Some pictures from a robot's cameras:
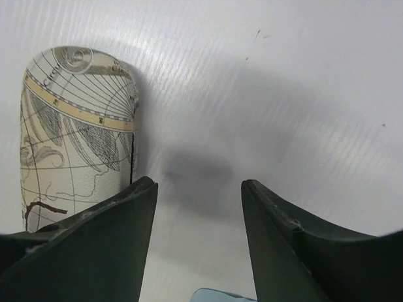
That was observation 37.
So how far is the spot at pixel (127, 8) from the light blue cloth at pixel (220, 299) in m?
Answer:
0.208 meters.
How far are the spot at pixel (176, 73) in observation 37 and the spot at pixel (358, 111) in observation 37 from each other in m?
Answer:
0.114 meters.
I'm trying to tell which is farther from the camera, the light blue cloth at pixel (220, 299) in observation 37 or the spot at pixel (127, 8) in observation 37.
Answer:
The light blue cloth at pixel (220, 299) in observation 37.
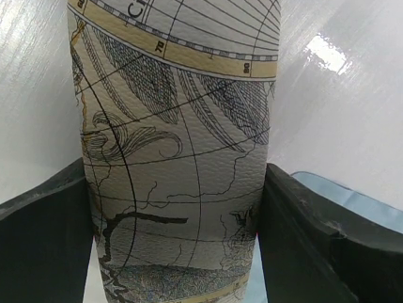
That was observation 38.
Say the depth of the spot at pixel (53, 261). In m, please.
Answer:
0.094 meters.
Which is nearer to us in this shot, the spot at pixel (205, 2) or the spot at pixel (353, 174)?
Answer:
The spot at pixel (205, 2).
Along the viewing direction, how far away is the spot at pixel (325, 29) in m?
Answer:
0.137 meters.
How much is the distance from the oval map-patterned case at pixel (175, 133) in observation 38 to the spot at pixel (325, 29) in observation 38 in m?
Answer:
0.075 meters.
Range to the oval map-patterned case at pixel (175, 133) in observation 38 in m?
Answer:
0.105 meters.
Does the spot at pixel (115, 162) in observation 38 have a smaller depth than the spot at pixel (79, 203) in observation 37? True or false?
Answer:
True.
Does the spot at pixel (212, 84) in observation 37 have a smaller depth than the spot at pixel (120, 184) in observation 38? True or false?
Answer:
False.
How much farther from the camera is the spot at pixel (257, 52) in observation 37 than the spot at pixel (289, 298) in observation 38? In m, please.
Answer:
0.047 meters.
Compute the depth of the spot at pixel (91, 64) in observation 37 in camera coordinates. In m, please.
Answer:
0.125 meters.
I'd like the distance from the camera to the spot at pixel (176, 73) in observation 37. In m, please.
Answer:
0.154 meters.
